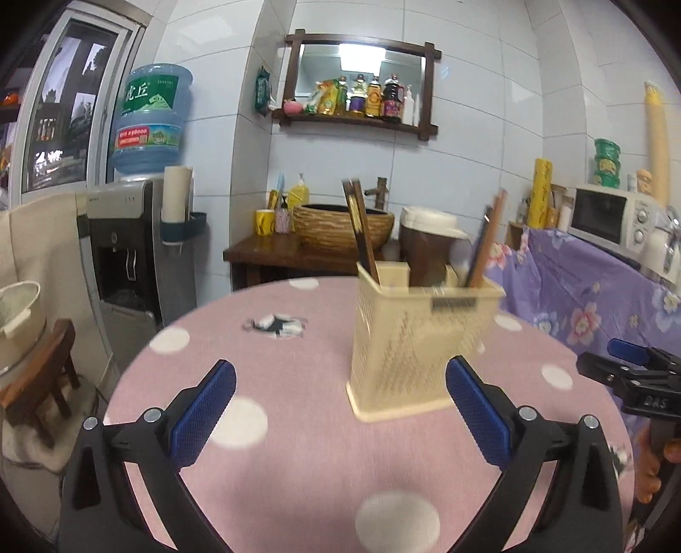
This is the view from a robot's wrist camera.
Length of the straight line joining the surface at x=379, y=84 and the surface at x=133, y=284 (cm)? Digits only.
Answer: 129.4
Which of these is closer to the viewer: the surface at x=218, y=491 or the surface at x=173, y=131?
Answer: surface at x=218, y=491
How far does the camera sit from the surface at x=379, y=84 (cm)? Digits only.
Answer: 93.7
